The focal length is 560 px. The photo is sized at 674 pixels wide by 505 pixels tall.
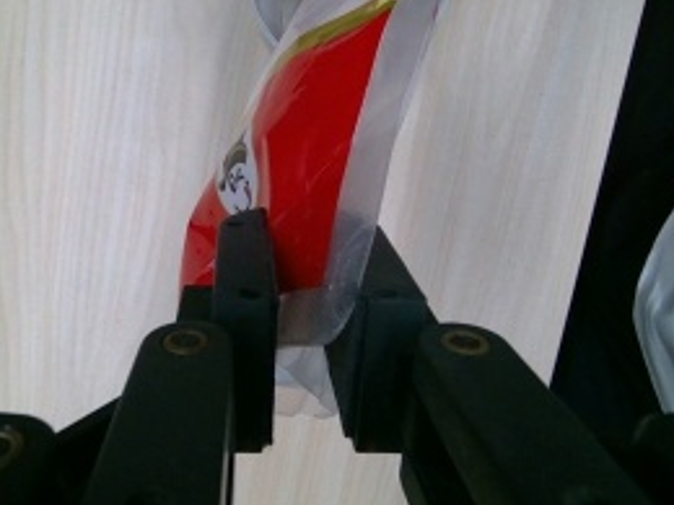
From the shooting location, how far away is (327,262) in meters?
0.095

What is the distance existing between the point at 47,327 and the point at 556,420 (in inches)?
14.38

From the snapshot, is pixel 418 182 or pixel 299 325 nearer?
pixel 299 325

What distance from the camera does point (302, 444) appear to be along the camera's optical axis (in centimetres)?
36.0

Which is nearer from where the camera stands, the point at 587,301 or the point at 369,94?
the point at 369,94

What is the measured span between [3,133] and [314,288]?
1.121 feet

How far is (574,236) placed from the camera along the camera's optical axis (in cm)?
34.9

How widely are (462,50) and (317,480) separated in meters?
0.279

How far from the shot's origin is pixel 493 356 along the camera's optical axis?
0.076 m

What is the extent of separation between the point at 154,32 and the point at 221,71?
5.0 cm

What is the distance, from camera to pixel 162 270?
0.353 metres

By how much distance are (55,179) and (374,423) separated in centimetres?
33.0

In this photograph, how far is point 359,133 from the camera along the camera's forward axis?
9.2 centimetres

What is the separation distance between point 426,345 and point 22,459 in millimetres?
51

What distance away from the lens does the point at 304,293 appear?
9.7 centimetres

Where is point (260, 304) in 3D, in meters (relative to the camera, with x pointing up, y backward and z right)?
(-0.008, -0.083, -0.012)

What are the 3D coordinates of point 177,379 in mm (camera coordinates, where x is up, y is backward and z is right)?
(-15, -66, -19)

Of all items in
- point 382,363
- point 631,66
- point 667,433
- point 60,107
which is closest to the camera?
point 667,433

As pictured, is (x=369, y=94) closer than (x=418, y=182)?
Yes

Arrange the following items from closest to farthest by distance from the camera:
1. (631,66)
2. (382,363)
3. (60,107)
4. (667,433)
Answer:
(667,433), (382,363), (60,107), (631,66)

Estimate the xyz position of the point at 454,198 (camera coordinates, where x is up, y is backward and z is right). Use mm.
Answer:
(32, -348, 68)

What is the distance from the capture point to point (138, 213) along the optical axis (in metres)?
0.350

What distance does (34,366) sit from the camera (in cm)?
35.7
